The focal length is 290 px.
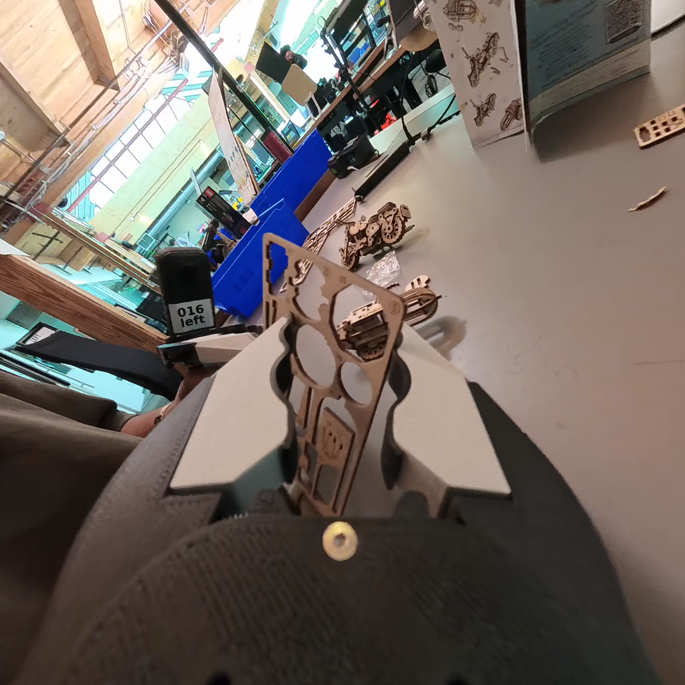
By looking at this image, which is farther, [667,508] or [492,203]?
[492,203]

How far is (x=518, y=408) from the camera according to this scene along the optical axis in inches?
6.66

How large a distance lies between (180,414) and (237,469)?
0.027m

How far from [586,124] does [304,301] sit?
0.397m

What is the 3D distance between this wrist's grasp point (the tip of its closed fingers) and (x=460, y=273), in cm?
16.8

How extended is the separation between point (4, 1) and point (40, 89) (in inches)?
48.20

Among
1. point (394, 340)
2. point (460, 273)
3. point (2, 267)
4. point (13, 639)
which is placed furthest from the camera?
point (2, 267)

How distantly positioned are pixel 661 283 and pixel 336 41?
8.148ft

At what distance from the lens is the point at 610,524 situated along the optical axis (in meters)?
0.119

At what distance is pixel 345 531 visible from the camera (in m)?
0.052

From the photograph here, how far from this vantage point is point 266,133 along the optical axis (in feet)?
3.571

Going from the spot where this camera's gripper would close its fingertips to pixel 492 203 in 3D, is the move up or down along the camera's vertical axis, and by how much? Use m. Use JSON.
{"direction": "up", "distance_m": 0.128}

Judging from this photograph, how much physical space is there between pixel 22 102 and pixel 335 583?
6.399m

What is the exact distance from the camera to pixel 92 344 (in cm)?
127.2

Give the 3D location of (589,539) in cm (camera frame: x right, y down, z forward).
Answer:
(4.6, 3.7, 5.4)

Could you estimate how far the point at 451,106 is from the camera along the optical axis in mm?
545

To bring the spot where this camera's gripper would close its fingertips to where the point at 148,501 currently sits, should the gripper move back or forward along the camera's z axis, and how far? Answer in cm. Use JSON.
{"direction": "back", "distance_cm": 9.3}

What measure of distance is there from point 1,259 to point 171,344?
1990 millimetres

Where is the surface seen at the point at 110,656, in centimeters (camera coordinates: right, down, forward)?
(-3.1, 4.2, 3.8)

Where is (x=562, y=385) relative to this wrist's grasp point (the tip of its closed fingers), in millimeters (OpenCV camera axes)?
(122, 38, 8)

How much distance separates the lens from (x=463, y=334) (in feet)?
0.744

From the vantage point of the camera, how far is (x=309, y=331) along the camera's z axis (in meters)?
0.416

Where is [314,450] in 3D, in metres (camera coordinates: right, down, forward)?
(-0.018, 0.067, 0.177)

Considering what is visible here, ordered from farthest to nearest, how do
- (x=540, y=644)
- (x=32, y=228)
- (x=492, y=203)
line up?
(x=32, y=228)
(x=492, y=203)
(x=540, y=644)

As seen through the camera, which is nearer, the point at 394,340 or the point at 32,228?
the point at 394,340

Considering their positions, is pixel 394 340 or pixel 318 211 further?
pixel 318 211

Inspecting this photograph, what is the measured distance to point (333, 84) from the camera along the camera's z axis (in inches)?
88.57
